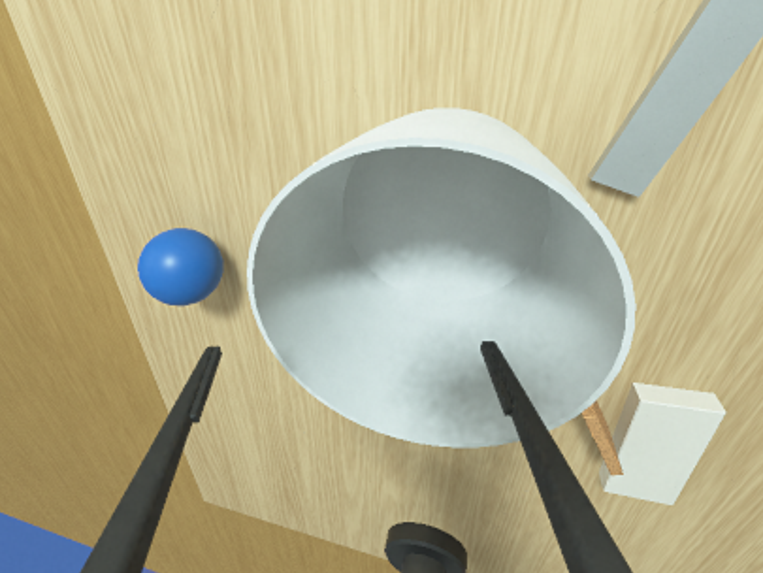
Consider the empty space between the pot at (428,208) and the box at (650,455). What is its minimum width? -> 109 mm.
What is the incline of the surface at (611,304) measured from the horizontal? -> 88°.
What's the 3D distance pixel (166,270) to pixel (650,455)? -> 352 mm.
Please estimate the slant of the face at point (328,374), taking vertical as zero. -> 3°.
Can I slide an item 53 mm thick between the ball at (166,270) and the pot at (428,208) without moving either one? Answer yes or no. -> Yes.
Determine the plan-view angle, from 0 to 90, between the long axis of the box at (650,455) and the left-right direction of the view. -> 87°.
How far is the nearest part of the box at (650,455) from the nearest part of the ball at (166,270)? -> 294 mm.
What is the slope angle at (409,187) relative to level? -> 0°.
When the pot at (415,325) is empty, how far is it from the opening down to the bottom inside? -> 101 mm.
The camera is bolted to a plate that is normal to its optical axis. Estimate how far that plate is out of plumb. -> 53°.
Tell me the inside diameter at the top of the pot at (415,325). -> 140 mm.
